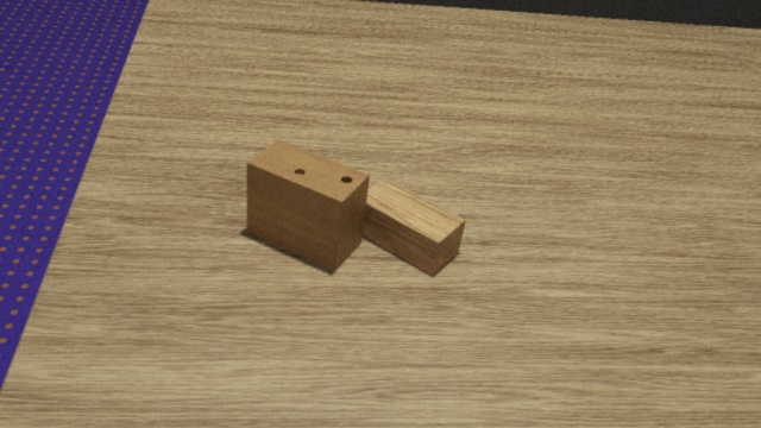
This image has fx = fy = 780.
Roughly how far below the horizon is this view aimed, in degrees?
~37°

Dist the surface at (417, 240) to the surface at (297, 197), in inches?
~4.1 inches

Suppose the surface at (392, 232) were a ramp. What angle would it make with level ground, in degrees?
~90°

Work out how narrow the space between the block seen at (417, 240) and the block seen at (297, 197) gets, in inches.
~0.3 inches

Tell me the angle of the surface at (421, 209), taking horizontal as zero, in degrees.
~0°

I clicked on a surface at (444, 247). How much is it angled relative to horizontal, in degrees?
~89°

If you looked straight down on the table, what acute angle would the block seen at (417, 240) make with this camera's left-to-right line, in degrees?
~37°

